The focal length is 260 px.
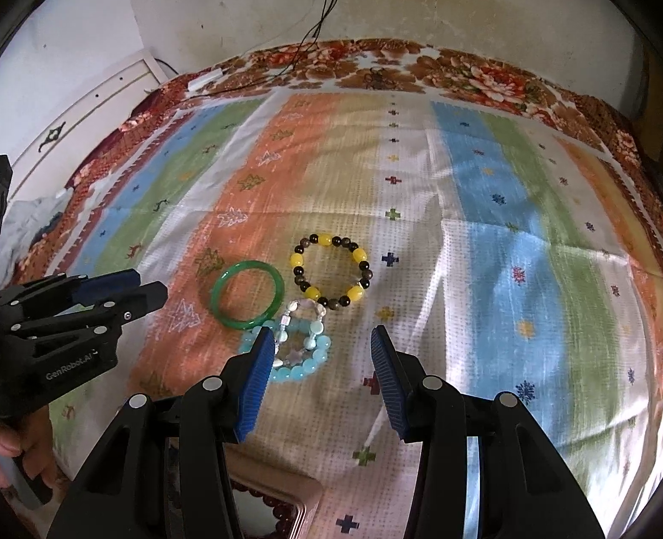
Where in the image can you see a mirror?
(285, 482)

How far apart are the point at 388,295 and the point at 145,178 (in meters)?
0.488

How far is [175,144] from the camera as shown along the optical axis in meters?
0.456

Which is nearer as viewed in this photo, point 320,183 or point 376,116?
point 320,183

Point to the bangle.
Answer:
(217, 291)

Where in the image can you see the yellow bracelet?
(323, 239)

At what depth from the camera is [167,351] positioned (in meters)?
0.205

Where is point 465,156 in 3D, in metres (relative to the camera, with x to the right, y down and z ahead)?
(0.202, -0.171, 0.332)

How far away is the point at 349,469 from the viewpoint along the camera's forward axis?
0.471 feet

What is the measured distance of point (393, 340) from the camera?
0.199 metres

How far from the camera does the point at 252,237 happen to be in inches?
10.96

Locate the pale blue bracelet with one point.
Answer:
(323,346)

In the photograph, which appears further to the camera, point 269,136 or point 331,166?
point 269,136

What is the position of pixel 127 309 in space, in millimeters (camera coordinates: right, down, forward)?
(-111, 21, 110)

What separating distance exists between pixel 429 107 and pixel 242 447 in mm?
617

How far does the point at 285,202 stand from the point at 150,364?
0.236m

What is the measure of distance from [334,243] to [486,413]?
20.8cm

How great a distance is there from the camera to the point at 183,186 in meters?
0.353

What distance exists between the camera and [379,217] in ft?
0.891

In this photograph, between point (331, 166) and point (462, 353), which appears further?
point (331, 166)

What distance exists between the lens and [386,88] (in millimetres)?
512
